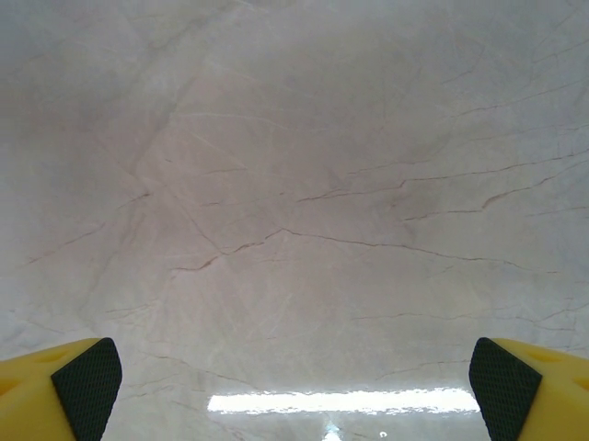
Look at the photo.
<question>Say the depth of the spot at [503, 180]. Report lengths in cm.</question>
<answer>I'd estimate 15.0 cm.</answer>
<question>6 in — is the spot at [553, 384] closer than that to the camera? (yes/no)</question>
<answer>Yes</answer>
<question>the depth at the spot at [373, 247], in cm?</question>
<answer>16.7 cm or so.</answer>
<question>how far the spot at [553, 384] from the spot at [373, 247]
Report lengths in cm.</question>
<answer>I'd say 10.3 cm.</answer>
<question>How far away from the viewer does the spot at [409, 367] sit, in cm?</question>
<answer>Around 16.2 cm.</answer>
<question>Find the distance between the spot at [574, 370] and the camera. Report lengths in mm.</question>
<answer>It's about 71 mm away.</answer>
